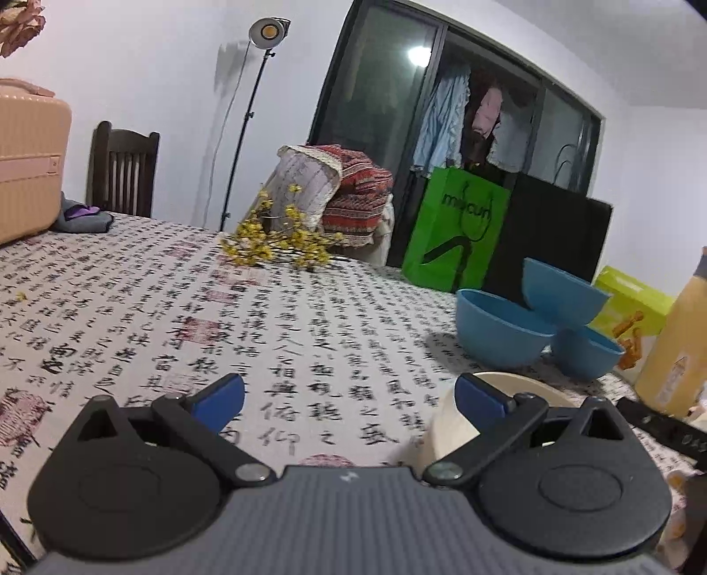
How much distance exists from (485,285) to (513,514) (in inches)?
30.61

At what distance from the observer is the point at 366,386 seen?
0.984 ft

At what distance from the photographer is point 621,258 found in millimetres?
2231

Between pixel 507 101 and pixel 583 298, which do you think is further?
pixel 507 101

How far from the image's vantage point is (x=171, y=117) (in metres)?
1.158

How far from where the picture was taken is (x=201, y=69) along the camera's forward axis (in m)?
1.232

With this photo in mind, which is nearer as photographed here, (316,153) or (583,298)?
(583,298)

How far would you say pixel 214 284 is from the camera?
1.407 ft

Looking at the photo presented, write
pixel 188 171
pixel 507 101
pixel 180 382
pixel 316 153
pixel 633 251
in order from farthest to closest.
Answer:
pixel 507 101
pixel 633 251
pixel 188 171
pixel 316 153
pixel 180 382

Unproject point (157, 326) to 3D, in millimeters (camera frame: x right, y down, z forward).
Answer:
(-193, 32, 289)

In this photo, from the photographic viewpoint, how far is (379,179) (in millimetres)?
1269

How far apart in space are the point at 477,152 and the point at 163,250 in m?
3.084

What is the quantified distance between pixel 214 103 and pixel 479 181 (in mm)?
1617

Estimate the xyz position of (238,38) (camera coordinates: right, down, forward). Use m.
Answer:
(-0.662, -1.507, 1.430)

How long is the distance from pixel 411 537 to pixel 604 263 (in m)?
3.360

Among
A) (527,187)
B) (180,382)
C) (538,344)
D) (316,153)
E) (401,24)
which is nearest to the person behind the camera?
(180,382)

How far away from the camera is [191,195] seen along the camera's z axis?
1.713 metres

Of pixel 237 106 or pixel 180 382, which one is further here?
pixel 237 106

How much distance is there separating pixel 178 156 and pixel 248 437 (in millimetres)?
1616

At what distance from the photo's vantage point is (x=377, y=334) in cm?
42.3

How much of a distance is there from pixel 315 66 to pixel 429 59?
83.8 cm

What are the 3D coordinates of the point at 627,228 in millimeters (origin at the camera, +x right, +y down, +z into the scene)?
(2547, -612, 2200)

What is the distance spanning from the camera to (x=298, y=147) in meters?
1.263
